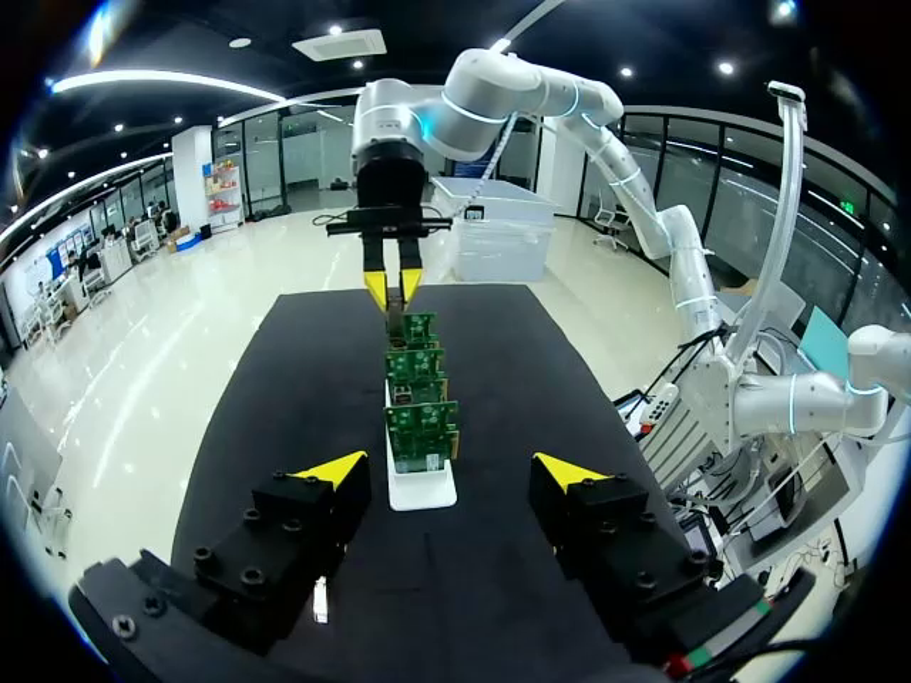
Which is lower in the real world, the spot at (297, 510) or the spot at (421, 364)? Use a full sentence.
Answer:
Of the spot at (297, 510) and the spot at (421, 364), the spot at (421, 364) is lower.
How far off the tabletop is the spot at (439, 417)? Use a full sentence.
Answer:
Relative to the tabletop, the height of the spot at (439, 417) is 132 millimetres.
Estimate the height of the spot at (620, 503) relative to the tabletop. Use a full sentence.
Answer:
Measured up from the tabletop, the spot at (620, 503) is at 274 millimetres.
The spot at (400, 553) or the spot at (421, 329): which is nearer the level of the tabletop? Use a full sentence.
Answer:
The one that's lower is the spot at (400, 553).
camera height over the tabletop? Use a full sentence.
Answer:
The lens's height over the tabletop is 345 millimetres.
